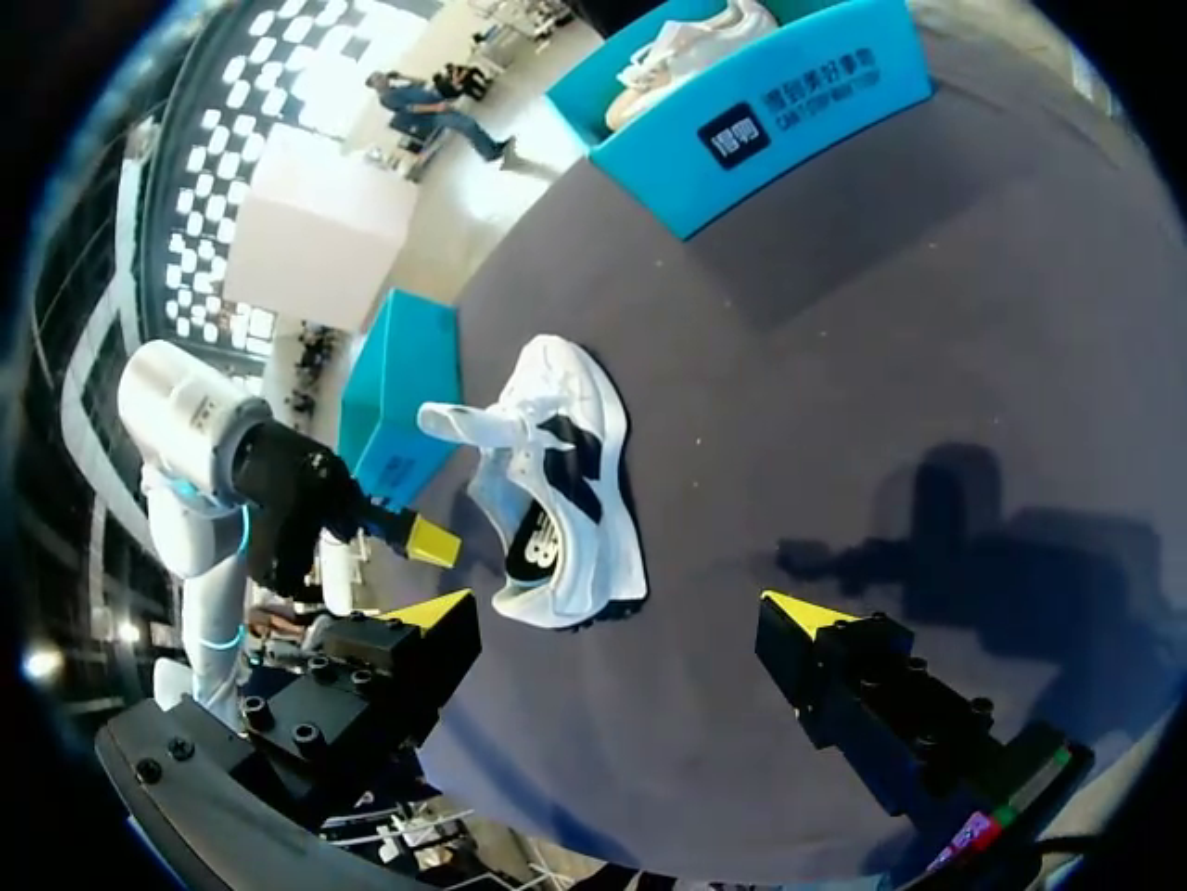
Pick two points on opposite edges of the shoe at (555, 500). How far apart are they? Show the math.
Actual size ≈ 21.3 cm
Edges: (508, 383), (602, 613)
Apparent size = sqrt((602 - 508)^2 + (613 - 383)^2) = 248 px
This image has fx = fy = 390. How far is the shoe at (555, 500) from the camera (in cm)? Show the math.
Distance = focal length * actual size / apparent size = 390 * 21.3 / 248 = 33.5 cm
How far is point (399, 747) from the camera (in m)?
0.051
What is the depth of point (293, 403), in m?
5.600
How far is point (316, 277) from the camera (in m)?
3.843
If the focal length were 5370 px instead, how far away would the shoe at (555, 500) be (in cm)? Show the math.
Distance = focal length * actual size / apparent size = 5370 * 21.3 / 248 = 461.2 cm
